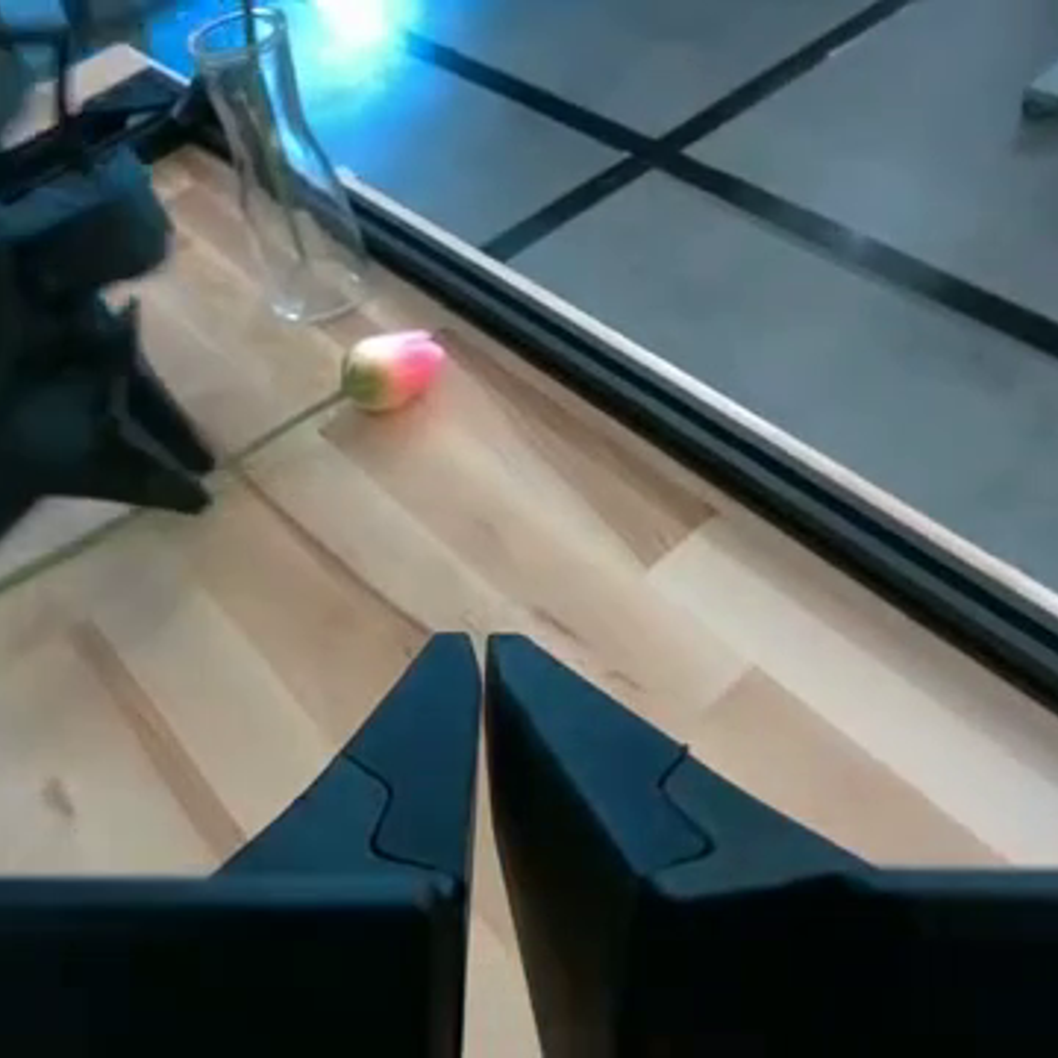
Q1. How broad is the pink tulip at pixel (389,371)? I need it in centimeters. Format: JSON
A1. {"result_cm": 4.3}

